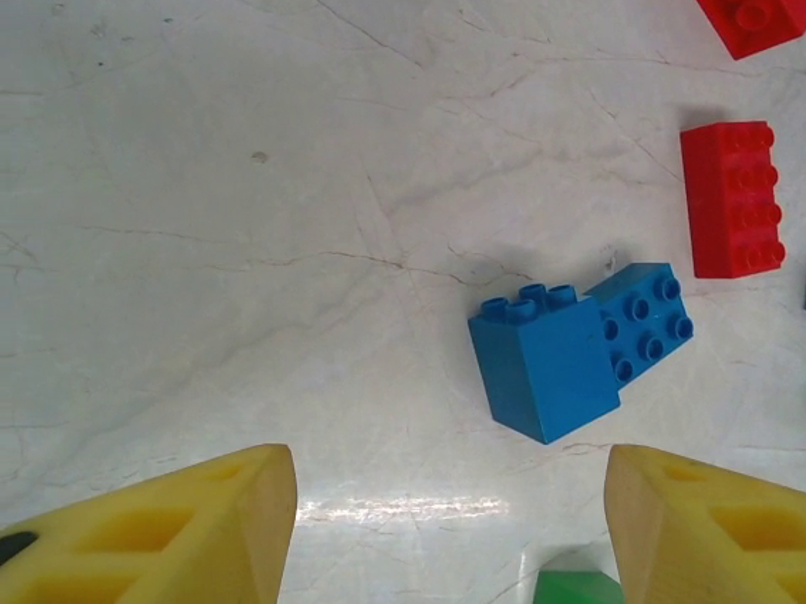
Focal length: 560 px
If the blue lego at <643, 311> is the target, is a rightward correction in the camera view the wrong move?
no
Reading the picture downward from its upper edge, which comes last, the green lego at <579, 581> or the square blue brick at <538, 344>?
the green lego
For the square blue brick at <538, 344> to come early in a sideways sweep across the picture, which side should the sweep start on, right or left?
right
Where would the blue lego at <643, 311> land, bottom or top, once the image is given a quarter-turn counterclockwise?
top
